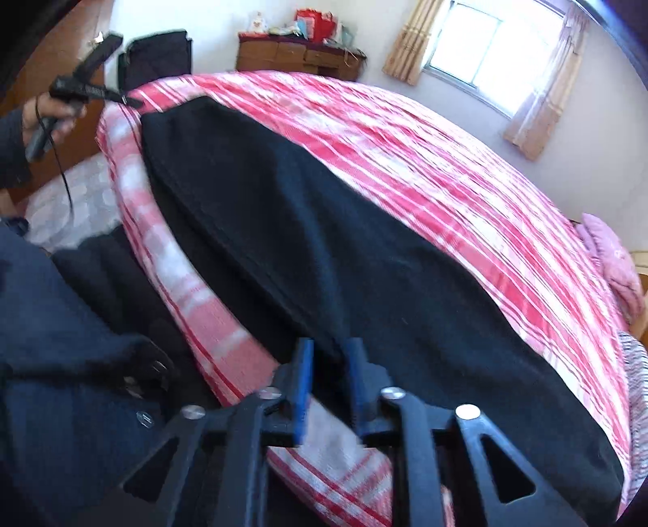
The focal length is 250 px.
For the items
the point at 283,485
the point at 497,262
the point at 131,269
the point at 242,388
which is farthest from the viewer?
the point at 497,262

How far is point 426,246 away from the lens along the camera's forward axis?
0.211 m

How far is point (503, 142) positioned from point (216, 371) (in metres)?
2.411

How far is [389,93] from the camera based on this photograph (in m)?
1.058

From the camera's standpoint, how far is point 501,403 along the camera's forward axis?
12.5 centimetres

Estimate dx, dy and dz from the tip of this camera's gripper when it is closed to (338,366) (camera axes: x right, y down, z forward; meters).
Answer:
(0.006, 0.013, 0.007)

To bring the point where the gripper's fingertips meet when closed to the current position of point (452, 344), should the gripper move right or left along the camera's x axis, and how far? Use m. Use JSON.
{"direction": "right", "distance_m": 0.087}

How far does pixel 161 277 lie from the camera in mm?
163

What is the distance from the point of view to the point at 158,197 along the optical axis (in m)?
0.195

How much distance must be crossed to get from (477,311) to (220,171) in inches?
10.67

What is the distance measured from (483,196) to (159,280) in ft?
1.722

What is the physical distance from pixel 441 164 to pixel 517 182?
611 mm

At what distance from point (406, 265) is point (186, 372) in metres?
0.180

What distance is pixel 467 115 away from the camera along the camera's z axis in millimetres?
1587

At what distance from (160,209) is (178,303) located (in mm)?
104

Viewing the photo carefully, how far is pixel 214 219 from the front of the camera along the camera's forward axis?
0.186 metres

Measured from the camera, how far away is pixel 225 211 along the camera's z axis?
0.193m

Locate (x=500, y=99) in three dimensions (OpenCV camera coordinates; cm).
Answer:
(150.4, -155.3, 131.2)

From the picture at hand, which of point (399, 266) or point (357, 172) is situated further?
point (357, 172)

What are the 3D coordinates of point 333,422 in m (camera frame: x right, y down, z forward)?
(0.004, 0.082, 0.127)

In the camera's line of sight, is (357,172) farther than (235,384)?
Yes

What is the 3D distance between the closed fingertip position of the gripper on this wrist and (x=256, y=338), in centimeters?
4.9

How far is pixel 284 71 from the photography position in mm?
1454

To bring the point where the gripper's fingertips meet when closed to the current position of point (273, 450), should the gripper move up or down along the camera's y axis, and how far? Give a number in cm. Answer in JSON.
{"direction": "down", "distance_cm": 5.7}

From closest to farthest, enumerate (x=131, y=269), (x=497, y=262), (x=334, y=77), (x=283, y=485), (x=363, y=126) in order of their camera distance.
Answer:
(x=283, y=485)
(x=131, y=269)
(x=497, y=262)
(x=363, y=126)
(x=334, y=77)

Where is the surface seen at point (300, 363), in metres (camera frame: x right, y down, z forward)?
(-0.011, 0.035, 0.099)
